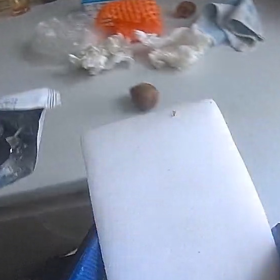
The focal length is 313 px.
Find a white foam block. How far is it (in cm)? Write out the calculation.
Position in the image: (178, 223)
Edge pixels: (102, 256), (265, 214)
Size in pixels = √((265 - 102)² + (256 - 214)²) = 168 px
Physical size ≈ 6.0 cm
Distance from the camera = focal length · physical size / size in pixels = 313 · 6.0 / 168 = 11.2 cm
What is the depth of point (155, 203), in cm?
11.2
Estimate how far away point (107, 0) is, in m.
0.497
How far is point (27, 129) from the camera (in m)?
0.159
